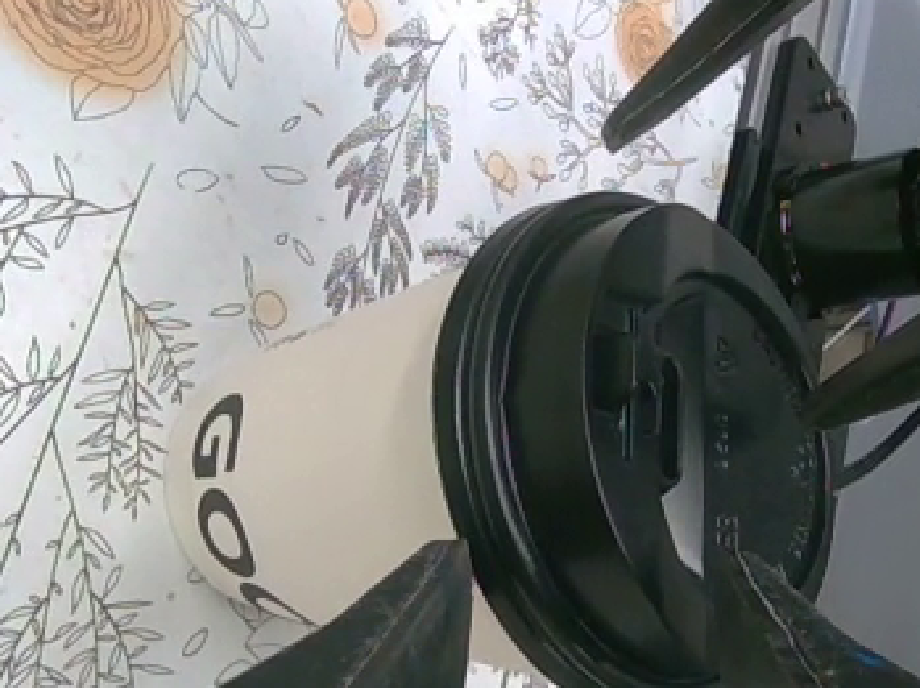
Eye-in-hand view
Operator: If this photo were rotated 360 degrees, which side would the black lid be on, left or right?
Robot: right
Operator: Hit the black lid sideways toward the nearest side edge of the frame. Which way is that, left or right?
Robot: right
